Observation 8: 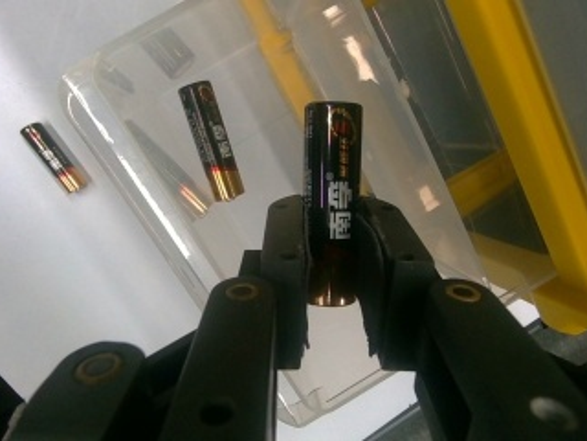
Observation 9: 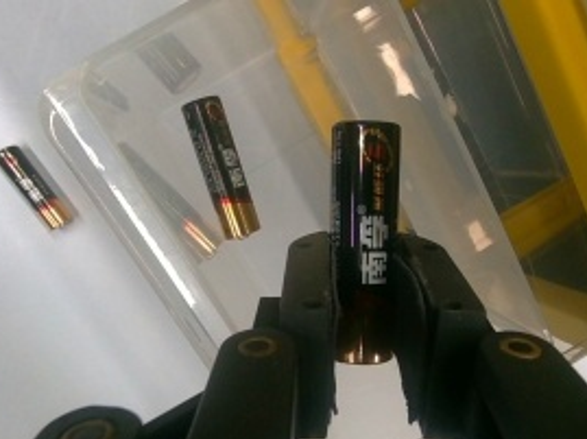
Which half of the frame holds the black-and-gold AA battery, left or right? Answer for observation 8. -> Left.
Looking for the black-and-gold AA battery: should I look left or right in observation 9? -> Left.
